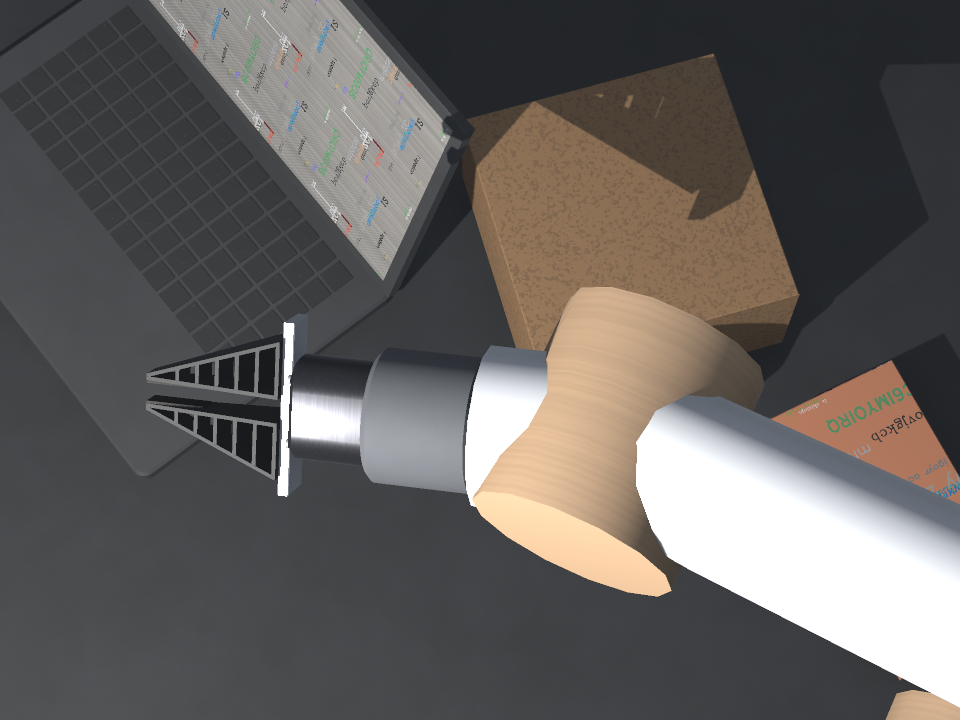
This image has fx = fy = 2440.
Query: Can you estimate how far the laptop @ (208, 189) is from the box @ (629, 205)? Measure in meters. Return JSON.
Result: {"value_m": 0.30}
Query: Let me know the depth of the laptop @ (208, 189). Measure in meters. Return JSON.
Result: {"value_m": 1.69}
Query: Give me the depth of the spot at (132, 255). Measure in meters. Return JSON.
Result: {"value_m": 1.67}
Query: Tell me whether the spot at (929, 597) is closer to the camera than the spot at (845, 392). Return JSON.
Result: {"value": true}
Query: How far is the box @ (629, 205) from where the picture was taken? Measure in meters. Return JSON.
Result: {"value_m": 1.60}
